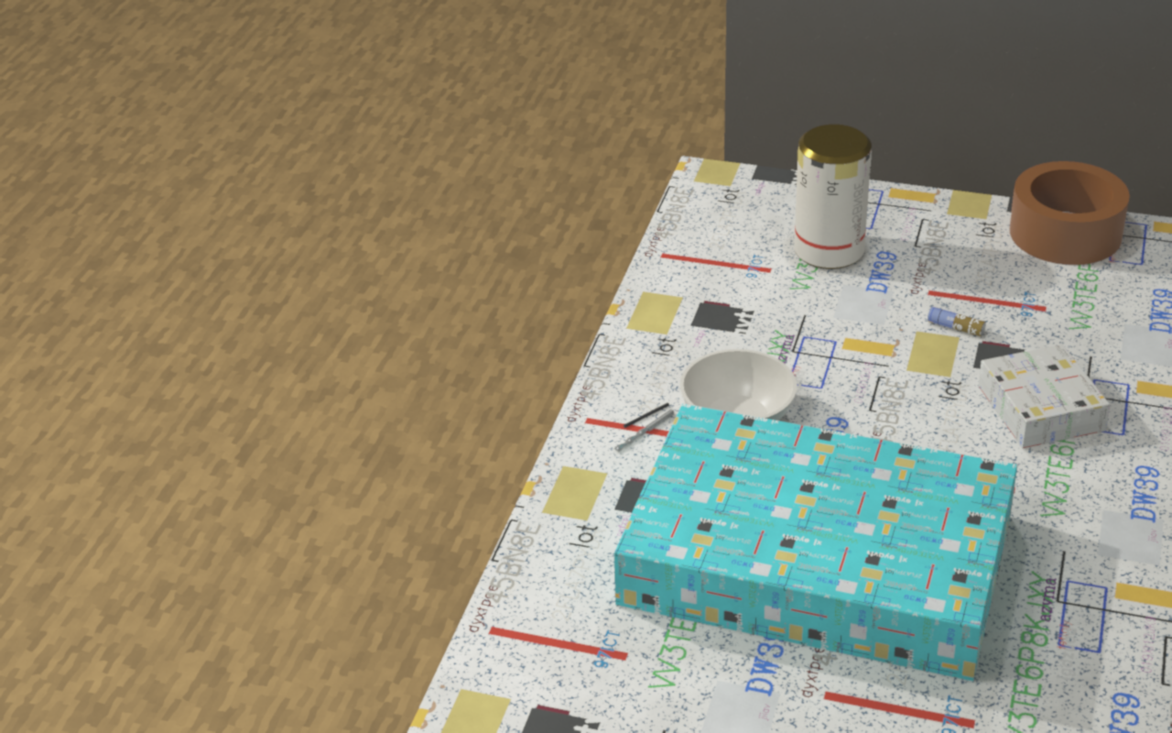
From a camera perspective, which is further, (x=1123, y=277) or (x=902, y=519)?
(x=1123, y=277)

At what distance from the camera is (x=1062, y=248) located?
1733 mm

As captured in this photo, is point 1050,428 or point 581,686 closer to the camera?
point 581,686

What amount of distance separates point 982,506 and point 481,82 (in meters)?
2.663

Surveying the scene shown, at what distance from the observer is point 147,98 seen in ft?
12.845

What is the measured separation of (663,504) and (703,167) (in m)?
0.571

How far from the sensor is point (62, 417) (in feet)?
10.137

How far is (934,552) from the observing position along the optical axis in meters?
1.369

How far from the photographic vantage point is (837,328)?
1.678m

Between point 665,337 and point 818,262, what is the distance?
0.175m

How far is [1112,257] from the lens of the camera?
175.1 cm

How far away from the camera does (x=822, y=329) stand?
1.677 meters

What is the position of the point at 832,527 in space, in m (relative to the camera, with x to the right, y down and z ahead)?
(0.183, 0.119, 1.394)

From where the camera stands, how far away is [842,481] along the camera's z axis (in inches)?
56.44

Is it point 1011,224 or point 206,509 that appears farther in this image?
point 206,509

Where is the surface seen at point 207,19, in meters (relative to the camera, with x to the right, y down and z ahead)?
(-0.845, -0.774, 4.186)

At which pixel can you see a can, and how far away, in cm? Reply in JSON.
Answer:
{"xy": [832, 196], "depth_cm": 169.6}

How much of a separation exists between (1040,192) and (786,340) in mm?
320
